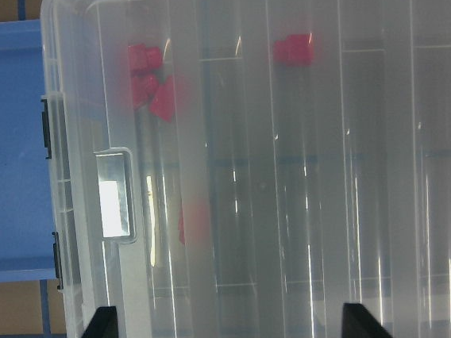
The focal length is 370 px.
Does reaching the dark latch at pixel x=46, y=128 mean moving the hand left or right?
Left
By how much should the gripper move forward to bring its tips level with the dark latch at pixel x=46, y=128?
14.8 centimetres
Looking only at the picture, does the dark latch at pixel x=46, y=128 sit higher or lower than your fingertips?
Higher
